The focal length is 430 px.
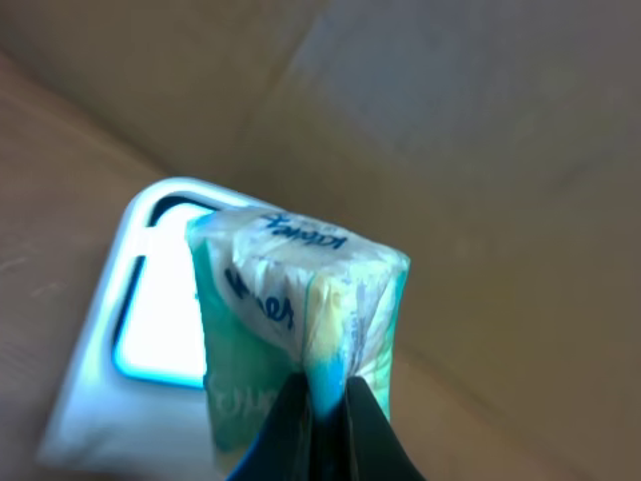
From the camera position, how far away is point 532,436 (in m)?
0.369

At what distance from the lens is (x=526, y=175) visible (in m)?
0.219

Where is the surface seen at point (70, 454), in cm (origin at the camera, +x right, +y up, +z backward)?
(-11.8, -10.1, -20.9)

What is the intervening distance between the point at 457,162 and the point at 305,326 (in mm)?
173

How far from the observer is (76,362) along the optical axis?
0.578ft

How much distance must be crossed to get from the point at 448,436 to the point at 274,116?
264 mm

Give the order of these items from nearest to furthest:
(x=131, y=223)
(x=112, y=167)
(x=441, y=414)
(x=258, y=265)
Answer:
(x=258, y=265), (x=131, y=223), (x=112, y=167), (x=441, y=414)

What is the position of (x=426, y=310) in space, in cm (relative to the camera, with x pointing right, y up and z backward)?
(7.9, -5.2, -31.7)

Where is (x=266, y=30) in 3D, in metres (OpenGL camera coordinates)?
(-0.027, 0.108, -0.222)

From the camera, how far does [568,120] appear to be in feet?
0.633

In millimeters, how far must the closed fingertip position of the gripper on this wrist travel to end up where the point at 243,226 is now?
45

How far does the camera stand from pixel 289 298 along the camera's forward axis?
0.292 feet

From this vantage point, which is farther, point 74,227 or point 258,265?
point 74,227

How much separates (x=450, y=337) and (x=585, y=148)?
17.6cm

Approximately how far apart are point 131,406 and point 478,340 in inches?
9.39

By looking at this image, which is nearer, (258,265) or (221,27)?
(258,265)

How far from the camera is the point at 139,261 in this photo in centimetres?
19.2

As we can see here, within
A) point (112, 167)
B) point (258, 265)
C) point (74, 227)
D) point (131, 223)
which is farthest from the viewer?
point (112, 167)

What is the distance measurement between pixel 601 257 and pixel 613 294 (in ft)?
0.099

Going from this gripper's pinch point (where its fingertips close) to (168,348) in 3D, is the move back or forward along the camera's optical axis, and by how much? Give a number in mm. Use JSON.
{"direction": "forward", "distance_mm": 94}

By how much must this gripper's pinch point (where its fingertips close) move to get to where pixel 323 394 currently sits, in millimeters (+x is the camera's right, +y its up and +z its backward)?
(-4, 5, 12)

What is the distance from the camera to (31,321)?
0.748 ft

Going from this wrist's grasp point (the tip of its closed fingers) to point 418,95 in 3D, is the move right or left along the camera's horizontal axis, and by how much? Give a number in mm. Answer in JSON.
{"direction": "right", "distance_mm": 45}

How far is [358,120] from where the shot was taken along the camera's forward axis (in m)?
0.236

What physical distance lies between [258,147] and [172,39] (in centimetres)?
7.6

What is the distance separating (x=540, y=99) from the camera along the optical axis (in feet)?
0.629
